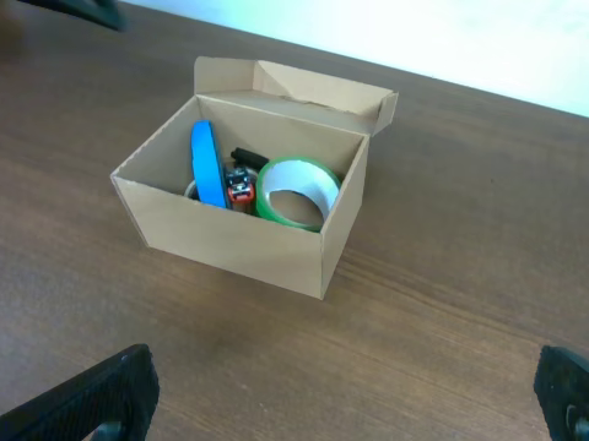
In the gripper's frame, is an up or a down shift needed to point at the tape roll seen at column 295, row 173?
down
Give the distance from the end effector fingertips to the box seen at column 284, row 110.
approximately 378 mm
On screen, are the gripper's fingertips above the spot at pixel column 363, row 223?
no
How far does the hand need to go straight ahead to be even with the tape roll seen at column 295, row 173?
approximately 328 mm
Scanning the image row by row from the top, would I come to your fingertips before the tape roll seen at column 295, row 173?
no
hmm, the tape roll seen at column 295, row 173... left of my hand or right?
left
